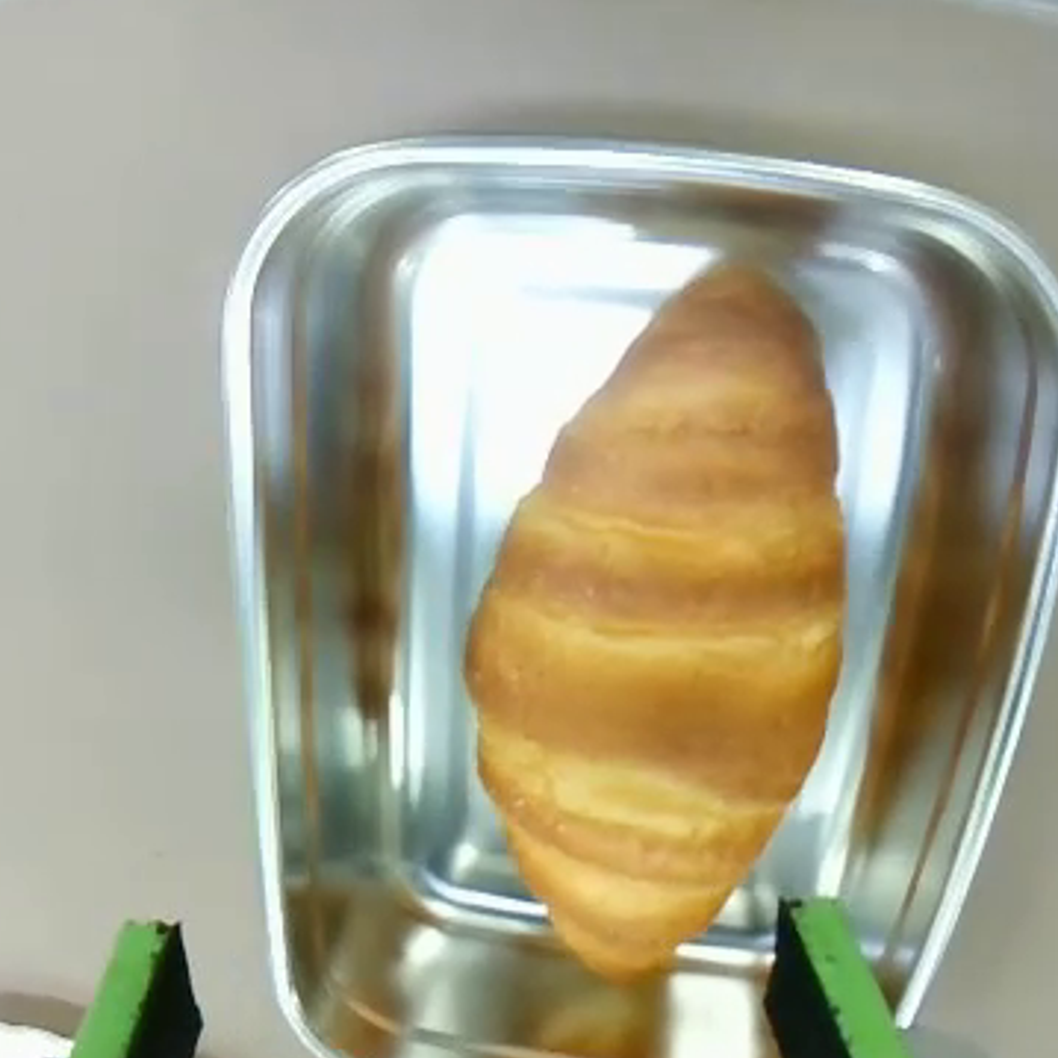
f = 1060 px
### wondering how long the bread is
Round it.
11 centimeters

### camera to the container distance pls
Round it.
19 centimeters

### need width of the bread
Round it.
6 centimeters

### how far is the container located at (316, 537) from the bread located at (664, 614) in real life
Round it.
6 centimeters

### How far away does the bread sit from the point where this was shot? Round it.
17 centimeters

